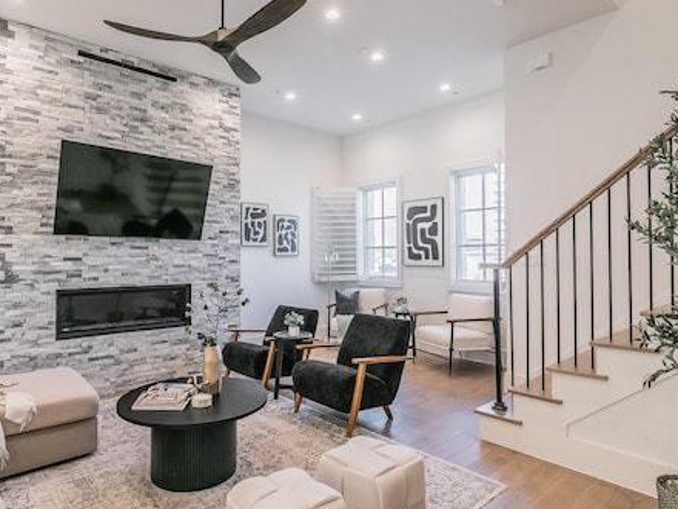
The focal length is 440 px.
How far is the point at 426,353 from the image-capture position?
6.54 meters

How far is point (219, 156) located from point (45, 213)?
206cm

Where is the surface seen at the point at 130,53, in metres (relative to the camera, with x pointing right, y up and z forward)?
(-2.21, 2.12, 4.39)

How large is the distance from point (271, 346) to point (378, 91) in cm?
354

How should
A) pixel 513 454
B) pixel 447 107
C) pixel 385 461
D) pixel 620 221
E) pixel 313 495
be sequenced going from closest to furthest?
pixel 313 495 < pixel 385 461 < pixel 513 454 < pixel 620 221 < pixel 447 107

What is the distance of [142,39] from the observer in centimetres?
409

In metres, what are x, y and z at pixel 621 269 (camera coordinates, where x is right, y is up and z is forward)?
(2.34, -0.12, 3.99)

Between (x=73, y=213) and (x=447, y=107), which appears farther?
(x=447, y=107)

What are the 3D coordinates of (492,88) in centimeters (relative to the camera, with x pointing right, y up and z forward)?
(193, 213, 589)

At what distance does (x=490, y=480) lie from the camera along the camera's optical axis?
9.53 ft

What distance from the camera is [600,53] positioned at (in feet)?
13.5

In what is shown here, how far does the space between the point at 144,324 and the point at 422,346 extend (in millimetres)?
3584

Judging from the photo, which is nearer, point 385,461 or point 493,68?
point 385,461

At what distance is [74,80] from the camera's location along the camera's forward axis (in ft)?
13.3

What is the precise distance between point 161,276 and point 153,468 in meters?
2.49

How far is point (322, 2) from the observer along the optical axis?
3667 mm

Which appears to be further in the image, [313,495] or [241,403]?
[241,403]

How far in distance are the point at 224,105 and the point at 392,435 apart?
4132mm

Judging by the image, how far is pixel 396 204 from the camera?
717cm

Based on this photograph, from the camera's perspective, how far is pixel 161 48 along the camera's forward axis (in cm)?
432

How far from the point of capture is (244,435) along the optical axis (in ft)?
11.1

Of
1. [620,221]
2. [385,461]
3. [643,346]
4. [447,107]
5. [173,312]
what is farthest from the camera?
[447,107]

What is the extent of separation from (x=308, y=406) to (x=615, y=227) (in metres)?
3.10
